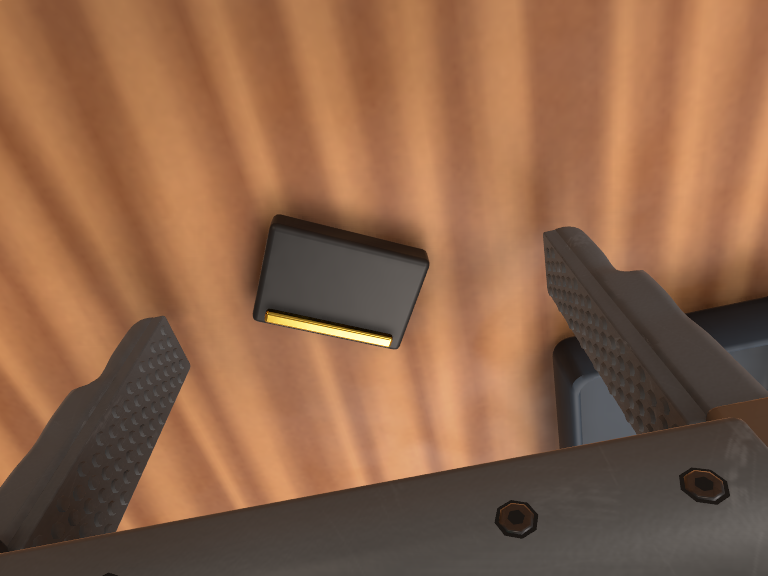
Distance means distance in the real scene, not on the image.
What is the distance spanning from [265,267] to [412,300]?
1.77 inches

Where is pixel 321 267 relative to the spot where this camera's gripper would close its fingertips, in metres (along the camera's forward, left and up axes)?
(-0.002, 0.010, 0.010)

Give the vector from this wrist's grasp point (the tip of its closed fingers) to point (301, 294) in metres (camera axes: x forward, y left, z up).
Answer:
(0.002, 0.017, 0.002)

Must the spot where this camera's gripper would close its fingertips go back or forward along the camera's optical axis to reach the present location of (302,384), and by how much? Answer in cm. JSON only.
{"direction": "forward", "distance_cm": 3.3}

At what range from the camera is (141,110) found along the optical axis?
138mm

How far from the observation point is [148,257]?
0.523 feet

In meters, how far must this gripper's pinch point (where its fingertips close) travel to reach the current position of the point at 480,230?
0.04

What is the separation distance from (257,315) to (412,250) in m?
0.05

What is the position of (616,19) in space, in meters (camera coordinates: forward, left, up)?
(0.132, -0.059, 0.068)

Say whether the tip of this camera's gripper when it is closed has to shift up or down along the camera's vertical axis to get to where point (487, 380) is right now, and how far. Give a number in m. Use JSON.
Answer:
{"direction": "down", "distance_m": 0.029}

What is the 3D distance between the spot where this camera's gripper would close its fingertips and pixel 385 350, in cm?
3.3

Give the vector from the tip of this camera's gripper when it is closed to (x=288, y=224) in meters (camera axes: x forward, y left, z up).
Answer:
(-0.006, 0.019, 0.022)

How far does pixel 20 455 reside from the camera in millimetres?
198

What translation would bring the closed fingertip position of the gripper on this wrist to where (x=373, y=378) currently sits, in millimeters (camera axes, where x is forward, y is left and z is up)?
(33, -4, -28)

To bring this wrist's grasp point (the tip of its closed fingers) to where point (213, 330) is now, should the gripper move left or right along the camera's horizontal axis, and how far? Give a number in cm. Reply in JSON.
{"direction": "left", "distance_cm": 4.9}

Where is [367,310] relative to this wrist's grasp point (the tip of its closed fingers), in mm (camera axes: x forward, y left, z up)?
(6, -3, -3)

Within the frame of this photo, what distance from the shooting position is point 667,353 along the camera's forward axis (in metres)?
0.09

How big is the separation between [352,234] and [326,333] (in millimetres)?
32

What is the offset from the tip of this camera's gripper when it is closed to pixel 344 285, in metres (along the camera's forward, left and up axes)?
(0.002, 0.004, 0.005)

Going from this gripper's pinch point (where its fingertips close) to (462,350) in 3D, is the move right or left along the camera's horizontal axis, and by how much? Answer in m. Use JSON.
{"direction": "right", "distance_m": 0.036}
